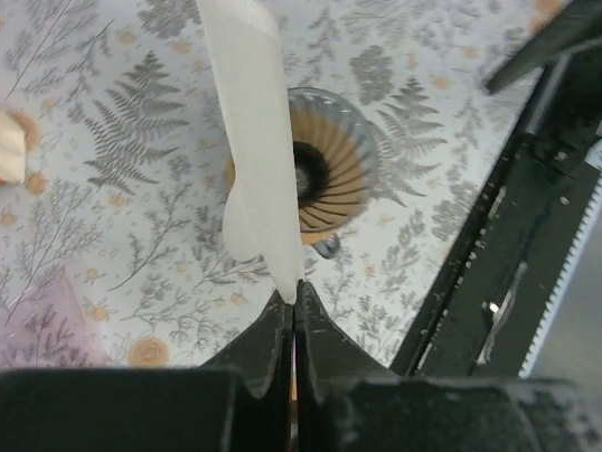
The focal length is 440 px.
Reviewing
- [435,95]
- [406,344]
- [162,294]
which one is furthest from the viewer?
[435,95]

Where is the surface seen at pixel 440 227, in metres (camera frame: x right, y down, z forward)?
(0.162, 0.002, 0.511)

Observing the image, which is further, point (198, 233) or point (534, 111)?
point (534, 111)

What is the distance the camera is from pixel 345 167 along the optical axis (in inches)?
14.36

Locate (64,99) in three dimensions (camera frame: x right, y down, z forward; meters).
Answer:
(-0.248, -0.133, 0.457)

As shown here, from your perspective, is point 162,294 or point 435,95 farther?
point 435,95

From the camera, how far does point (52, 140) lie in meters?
0.45

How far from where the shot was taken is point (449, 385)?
0.109 feet

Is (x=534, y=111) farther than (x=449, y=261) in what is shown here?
Yes

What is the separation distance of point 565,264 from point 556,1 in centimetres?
34.1

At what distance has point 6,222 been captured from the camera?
17.15 inches

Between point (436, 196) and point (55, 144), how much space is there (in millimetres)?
421

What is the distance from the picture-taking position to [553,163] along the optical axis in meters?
0.53

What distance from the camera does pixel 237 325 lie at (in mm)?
462

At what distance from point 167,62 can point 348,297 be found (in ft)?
1.07

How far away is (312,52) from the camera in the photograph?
50.7 cm

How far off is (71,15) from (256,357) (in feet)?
1.69

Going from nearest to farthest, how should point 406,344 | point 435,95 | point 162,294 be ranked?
point 162,294, point 406,344, point 435,95

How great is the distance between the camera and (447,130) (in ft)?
1.72

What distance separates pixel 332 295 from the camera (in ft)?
1.58

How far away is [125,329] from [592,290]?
0.54 m

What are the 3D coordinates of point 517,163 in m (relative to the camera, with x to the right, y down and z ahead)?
(0.264, -0.076, 0.533)

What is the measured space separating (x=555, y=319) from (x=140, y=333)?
1.558ft
